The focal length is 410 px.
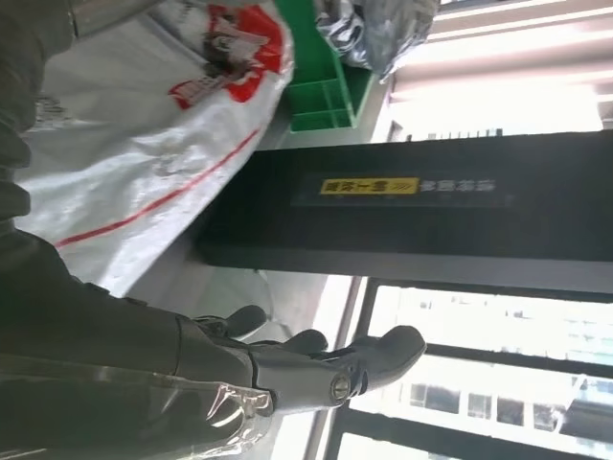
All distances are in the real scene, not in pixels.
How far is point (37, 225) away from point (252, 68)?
0.556 ft

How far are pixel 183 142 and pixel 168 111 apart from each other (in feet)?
0.07

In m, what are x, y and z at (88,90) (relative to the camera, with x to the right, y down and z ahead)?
(-0.123, -0.079, 0.234)

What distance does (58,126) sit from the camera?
0.22 metres

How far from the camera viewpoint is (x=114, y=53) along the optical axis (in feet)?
0.81

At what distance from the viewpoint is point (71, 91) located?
228 mm

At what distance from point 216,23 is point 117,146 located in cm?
11.8

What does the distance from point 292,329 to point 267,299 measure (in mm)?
121

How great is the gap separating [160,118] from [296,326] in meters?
0.52

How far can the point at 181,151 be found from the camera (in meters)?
0.26

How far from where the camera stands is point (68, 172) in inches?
8.56

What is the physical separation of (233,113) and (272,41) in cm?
6.1

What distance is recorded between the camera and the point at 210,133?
27.4 centimetres

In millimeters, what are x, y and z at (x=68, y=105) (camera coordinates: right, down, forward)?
(-130, -68, 226)

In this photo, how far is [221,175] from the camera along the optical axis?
294mm

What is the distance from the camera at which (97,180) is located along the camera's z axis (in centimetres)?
23.1

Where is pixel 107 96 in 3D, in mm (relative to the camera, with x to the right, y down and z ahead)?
(-115, -77, 240)

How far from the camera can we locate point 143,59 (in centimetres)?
25.8
